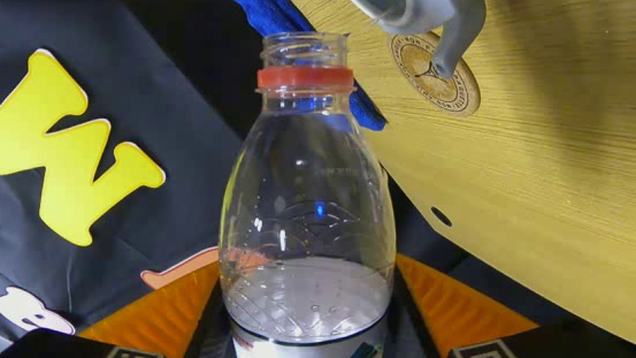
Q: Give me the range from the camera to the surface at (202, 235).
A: Roughly 66.0cm.
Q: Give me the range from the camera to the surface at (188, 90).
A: Roughly 53.6cm.
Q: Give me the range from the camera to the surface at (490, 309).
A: Roughly 9.9cm.
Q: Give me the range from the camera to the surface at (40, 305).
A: Roughly 65.4cm.
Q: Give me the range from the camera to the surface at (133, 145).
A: Roughly 55.4cm.
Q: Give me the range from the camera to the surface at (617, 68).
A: Roughly 9.8cm.
